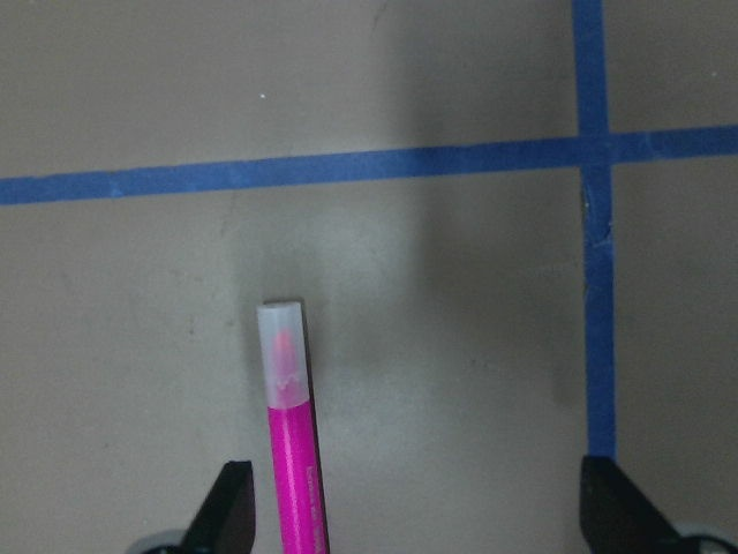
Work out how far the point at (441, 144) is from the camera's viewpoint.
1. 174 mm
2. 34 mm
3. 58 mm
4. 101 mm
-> 1
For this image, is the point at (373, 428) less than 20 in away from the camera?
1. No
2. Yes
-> 2
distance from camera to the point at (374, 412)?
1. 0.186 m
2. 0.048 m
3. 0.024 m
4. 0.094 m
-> 1
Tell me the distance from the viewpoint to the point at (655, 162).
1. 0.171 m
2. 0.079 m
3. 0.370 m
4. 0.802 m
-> 1
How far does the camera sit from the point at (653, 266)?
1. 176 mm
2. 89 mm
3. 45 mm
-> 1
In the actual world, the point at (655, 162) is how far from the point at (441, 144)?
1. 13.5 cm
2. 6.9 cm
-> 2
